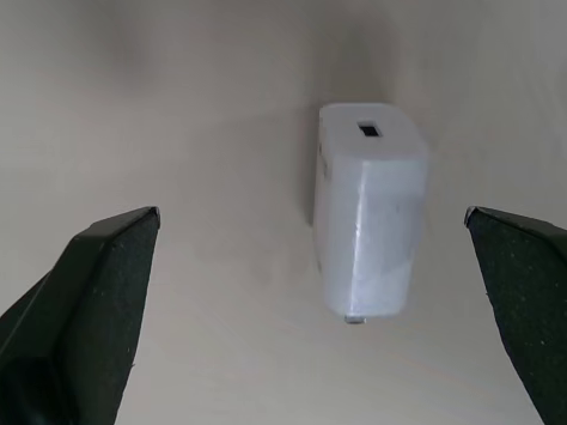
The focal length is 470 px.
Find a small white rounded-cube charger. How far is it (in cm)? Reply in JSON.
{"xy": [370, 210], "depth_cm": 11.1}
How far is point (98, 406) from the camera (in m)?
0.071
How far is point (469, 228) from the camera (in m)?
0.104
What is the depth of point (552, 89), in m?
0.132
